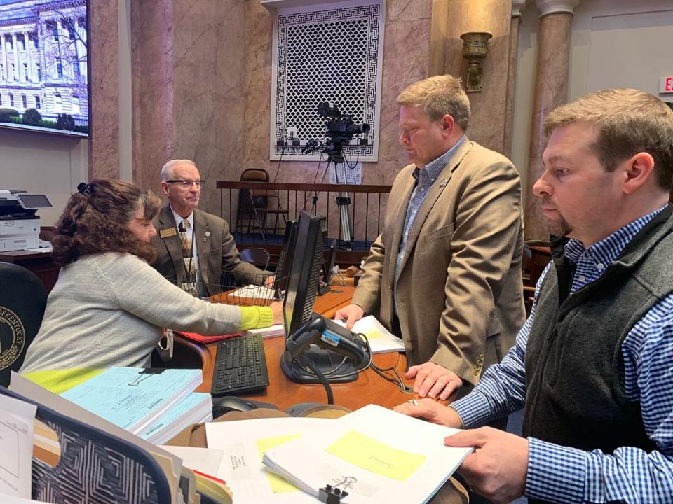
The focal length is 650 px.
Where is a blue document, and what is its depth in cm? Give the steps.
Pixel: (134, 394)
Edge pixels: (61, 395), (200, 383)
Apparent size = sqrt((200 - 61)^2 + (395 - 383)^2) = 140 px
True size: about 27.0 cm
Distance = focal length * true size / apparent size = 650 * 27.0 / 140 = 125.4 cm
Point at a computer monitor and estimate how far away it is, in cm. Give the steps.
Pixel: (304, 305)
Edge pixels: (300, 213), (315, 382)
Apparent size = sqrt((315 - 300)^2 + (382 - 213)^2) = 170 px
True size: about 39.2 cm
Distance = focal length * true size / apparent size = 650 * 39.2 / 170 = 149.9 cm
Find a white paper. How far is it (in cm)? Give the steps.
Pixel: (376, 335)
Edge pixels: (335, 320), (403, 351)
Apparent size = sqrt((403 - 335)^2 + (351 - 320)^2) = 75 px
True size: about 21.4 cm
Distance = focal length * true size / apparent size = 650 * 21.4 / 75 = 185.5 cm
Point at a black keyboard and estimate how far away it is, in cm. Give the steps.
Pixel: (240, 366)
Edge pixels: (223, 395), (257, 334)
Apparent size = sqrt((257 - 223)^2 + (395 - 334)^2) = 70 px
True size: about 17.1 cm
Distance = focal length * true size / apparent size = 650 * 17.1 / 70 = 158.8 cm
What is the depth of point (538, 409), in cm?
123.3
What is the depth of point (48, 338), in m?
1.743
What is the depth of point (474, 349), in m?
1.699
